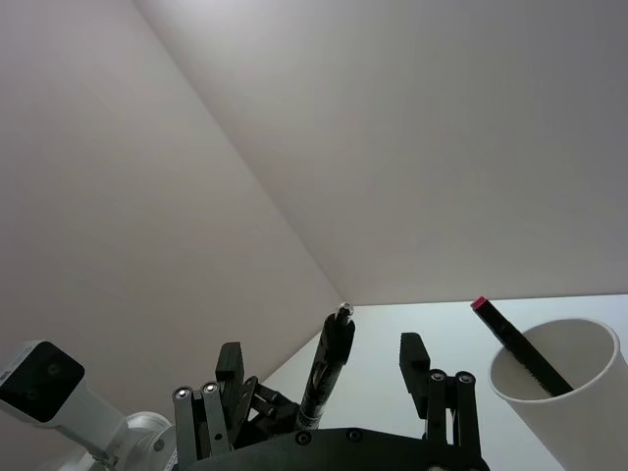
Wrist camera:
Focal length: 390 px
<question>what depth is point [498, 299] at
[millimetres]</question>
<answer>I'd say 630 millimeters.</answer>
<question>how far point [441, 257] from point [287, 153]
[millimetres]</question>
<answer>Approximately 384 millimeters.</answer>
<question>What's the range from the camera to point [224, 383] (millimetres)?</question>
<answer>About 155 millimeters from the camera.</answer>
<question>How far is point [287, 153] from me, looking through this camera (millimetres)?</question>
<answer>Roughly 829 millimeters from the viewpoint.</answer>
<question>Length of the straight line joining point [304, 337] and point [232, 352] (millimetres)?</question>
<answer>Best guess: 856 millimeters.</answer>
